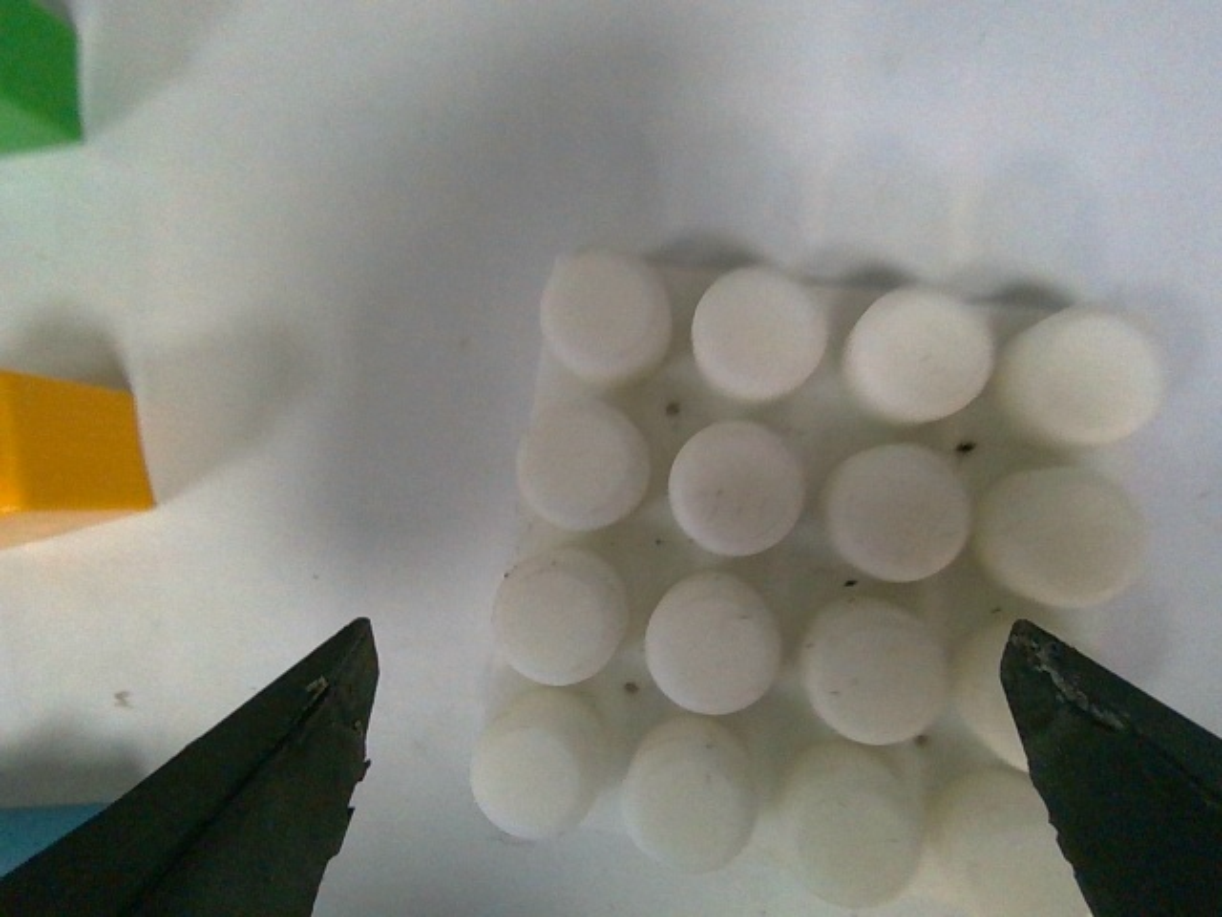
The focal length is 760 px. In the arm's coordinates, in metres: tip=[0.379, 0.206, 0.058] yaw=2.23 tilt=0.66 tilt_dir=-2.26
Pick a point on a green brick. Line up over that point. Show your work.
Green brick: pixel (41, 109)
Where the gripper would land: (692, 611)
Error right in the image ≈ -0.162 m
Error up in the image ≈ 0.117 m
Image right, in the arm's axes = (cos(yaw), sin(yaw)) = (cos(2.23), sin(2.23)) = (-0.612, 0.790)
Image up, in the arm's axes = (-sin(yaw), cos(yaw)) = (-0.790, -0.612)
Move = error right × image right + error up × image up = -0.162 × (-0.612, 0.790) + 0.117 × (-0.790, -0.612) = (0.007, -0.200) m
Goal = tip + move = (0.379, 0.206) + (0.007, -0.200) = (0.386, 0.006) m
Length of the move = √(0.007² + (-0.200)²) = 0.200 m
Lined up to begin with (within 0.02 m)? 0.200 ≥ 0.02, so no
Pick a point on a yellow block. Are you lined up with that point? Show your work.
Yellow block: pixel (73, 472)
Where the gripper would land: (692, 611)
Error right in the image ≈ -0.136 m
Error up in the image ≈ 0.026 m
Image right, in the arm's axes = (cos(yaw), sin(yaw)) = (cos(2.23), sin(2.23)) = (-0.612, 0.790)
Image up, in the arm's axes = (-sin(yaw), cos(yaw)) = (-0.790, -0.612)
Move = error right × image right + error up × image up = -0.136 × (-0.612, 0.790) + 0.026 × (-0.790, -0.612) = (0.063, -0.123) m
Goal = tip + move = (0.379, 0.206) + (0.063, -0.123) = (0.442, 0.083) m
Length of the move = √(0.063² + (-0.123)²) = 0.138 m
Lined up (within 0.02 m)? 0.138 ≥ 0.02, so no
